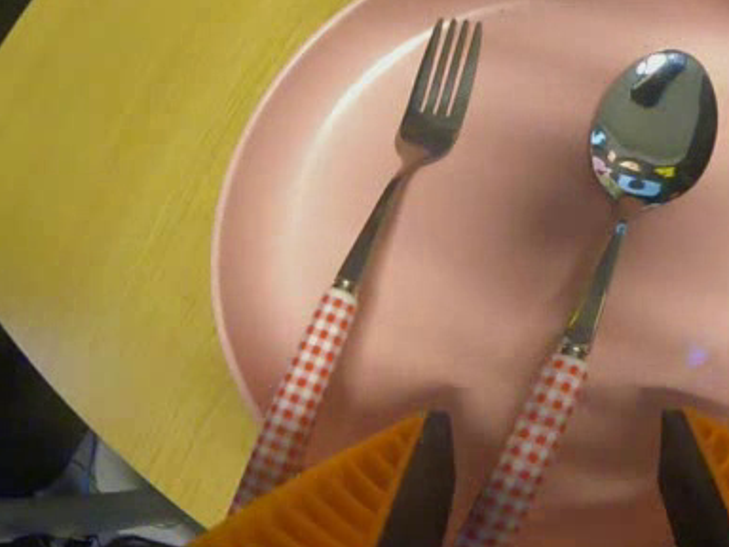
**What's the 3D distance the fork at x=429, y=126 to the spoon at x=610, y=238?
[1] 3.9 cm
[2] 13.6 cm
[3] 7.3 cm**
[3]

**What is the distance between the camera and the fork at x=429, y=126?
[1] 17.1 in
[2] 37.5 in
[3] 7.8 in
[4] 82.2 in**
[3]

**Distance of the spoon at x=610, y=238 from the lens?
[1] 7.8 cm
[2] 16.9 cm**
[2]

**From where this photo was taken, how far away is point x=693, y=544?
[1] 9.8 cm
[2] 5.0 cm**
[1]

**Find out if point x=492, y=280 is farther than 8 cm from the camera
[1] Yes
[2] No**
[1]

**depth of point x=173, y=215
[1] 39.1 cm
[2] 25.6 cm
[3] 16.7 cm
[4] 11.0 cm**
[2]

